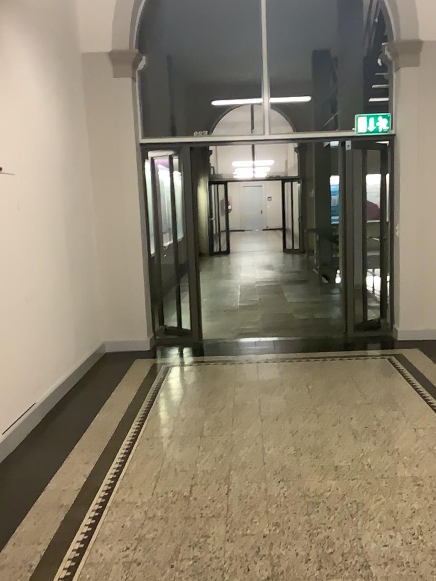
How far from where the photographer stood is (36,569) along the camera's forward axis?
2979 millimetres

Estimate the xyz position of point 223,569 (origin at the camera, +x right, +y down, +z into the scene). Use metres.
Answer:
(0.02, 1.15, 2.90)

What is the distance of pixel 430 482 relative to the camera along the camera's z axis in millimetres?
3649

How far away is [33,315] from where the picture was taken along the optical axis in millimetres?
5061

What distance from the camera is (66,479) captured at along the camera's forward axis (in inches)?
155

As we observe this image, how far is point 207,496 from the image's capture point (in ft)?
11.9

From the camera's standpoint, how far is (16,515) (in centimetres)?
350

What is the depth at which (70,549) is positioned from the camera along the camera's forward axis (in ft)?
10.3

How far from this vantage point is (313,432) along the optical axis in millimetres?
4524

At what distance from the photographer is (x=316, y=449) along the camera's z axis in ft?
13.9
